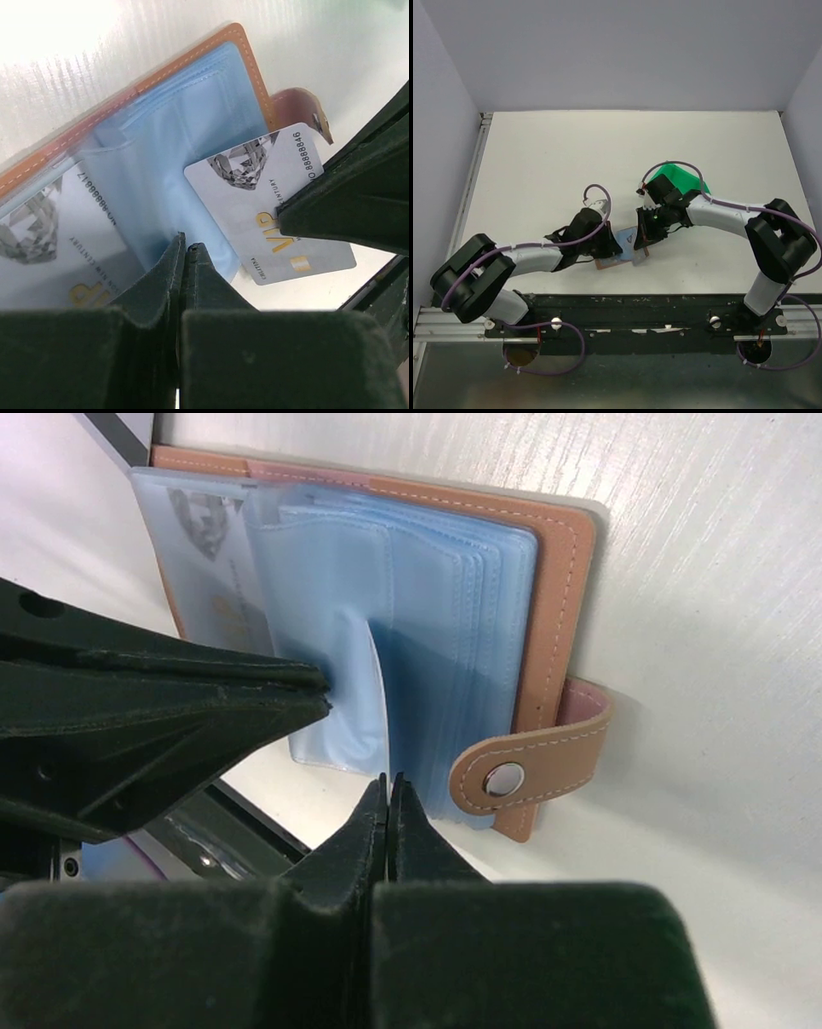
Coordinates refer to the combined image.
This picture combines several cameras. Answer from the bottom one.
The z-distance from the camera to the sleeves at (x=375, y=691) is 15.6 centimeters.
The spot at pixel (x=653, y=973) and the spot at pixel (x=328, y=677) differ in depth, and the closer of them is the spot at pixel (x=653, y=973).
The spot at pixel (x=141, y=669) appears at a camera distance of 13.3 centimeters.
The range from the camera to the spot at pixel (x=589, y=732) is 11.6 centimeters.
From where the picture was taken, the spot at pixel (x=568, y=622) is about 11.3 centimeters away.
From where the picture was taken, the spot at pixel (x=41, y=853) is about 14.6 centimeters away.
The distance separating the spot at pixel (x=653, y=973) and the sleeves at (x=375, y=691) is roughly 13.1 centimeters.
